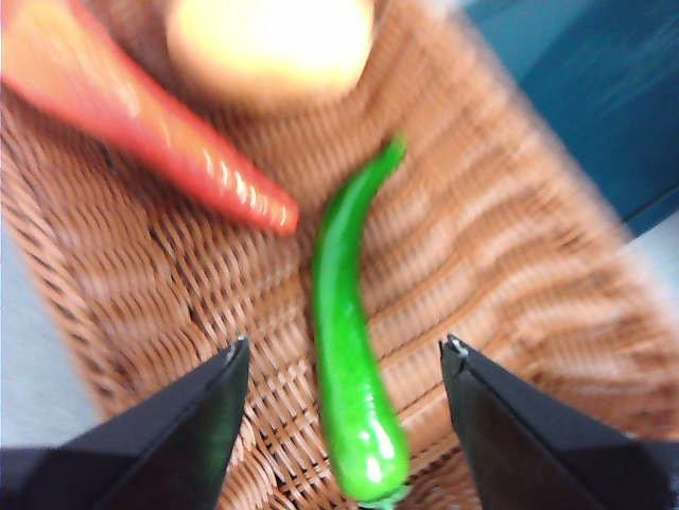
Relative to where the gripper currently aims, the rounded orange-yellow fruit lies 32 millimeters left and 84 millimeters up.
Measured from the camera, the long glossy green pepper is 201 millimeters away.
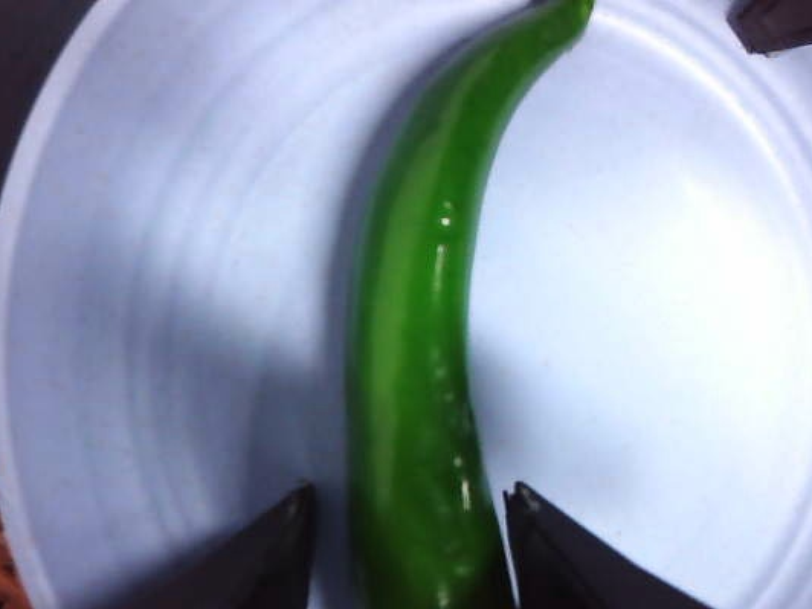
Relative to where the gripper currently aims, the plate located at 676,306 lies 63 millimeters right and 27 millimeters up.
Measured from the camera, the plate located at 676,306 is 166 millimeters away.
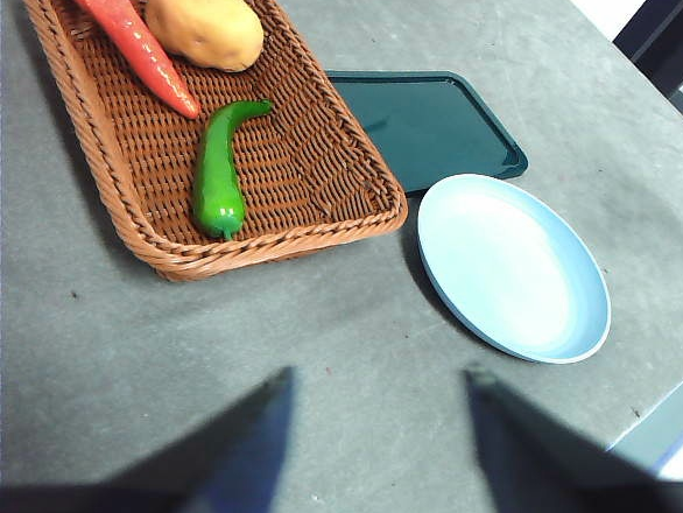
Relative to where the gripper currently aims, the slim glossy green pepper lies 107 millimeters left and 13 millimeters up.
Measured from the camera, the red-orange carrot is 377 millimeters away.
